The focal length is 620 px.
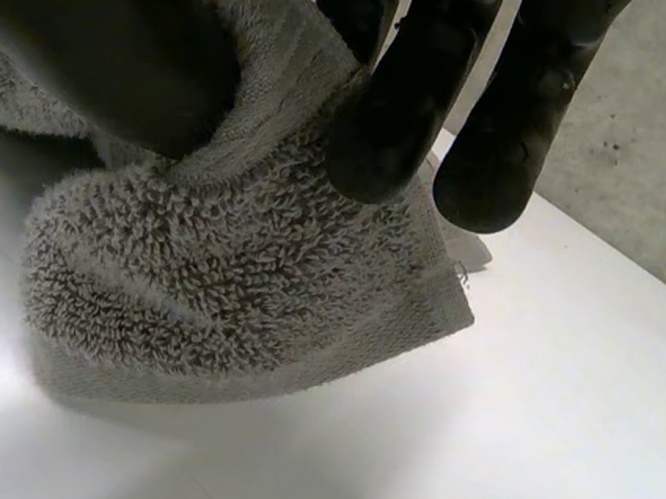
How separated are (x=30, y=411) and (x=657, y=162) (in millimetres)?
570

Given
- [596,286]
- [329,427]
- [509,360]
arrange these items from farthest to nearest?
[596,286]
[509,360]
[329,427]

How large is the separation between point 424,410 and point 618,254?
37.8 centimetres

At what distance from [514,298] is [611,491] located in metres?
0.143

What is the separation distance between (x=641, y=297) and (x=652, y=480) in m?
0.229

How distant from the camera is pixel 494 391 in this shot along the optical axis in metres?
0.339

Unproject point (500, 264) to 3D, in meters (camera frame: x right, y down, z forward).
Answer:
(0.122, 0.011, 0.463)

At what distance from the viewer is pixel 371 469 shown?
253mm

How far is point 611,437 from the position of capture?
360mm

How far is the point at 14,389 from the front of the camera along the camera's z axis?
19.4 centimetres

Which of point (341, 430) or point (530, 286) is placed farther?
point (530, 286)

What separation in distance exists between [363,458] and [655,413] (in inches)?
9.48

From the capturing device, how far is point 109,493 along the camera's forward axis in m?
0.186

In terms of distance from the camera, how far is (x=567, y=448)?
1.089 ft

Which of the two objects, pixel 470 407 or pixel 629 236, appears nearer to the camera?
pixel 470 407

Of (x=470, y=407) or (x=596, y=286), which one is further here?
(x=596, y=286)

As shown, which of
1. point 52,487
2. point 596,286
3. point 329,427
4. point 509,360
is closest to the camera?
point 52,487

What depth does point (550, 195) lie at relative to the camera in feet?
2.080

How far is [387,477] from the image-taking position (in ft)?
0.834

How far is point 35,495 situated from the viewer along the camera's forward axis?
0.571 feet

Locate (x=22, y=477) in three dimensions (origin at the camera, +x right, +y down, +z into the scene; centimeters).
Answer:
(-9.1, 6.7, 17.6)

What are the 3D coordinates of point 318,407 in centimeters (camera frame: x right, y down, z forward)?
(-0.7, 6.6, 26.2)

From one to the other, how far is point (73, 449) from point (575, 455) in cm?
25.4
